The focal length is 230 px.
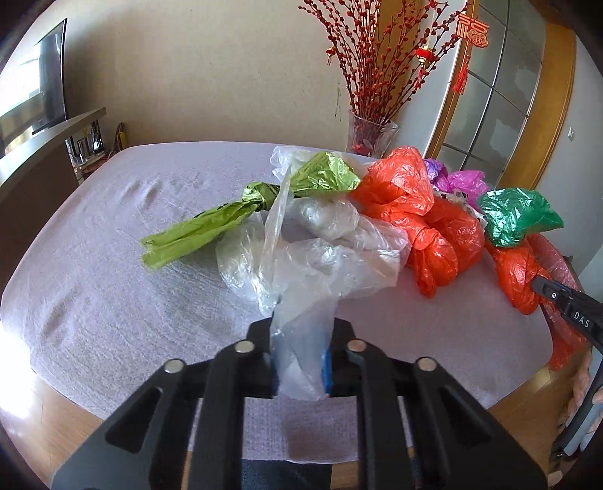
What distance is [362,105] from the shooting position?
442 mm

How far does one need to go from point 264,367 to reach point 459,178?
0.315m

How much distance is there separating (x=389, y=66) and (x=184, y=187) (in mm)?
461

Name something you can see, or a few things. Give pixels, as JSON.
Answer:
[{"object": "clear plastic bag", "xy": [305, 271]}, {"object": "white-clothed table", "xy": [94, 271]}, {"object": "dark counter", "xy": [38, 158]}]

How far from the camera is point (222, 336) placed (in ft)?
0.438

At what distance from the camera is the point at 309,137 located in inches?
32.91

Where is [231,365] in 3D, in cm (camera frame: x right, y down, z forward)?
(-2.3, 3.9, 6.7)

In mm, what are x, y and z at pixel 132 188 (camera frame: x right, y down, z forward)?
(-215, -74, 235)

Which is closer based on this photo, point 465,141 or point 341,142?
point 341,142

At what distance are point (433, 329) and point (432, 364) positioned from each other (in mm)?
114

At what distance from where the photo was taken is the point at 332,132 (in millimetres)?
822

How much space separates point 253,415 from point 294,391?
46mm

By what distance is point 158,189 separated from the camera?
237 millimetres

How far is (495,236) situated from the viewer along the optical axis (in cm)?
18.8

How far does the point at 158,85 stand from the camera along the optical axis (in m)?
0.609

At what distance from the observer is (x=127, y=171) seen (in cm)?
26.5

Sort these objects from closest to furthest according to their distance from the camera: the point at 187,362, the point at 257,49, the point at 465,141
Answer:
the point at 187,362
the point at 257,49
the point at 465,141

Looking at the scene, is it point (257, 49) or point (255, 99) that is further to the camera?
point (255, 99)
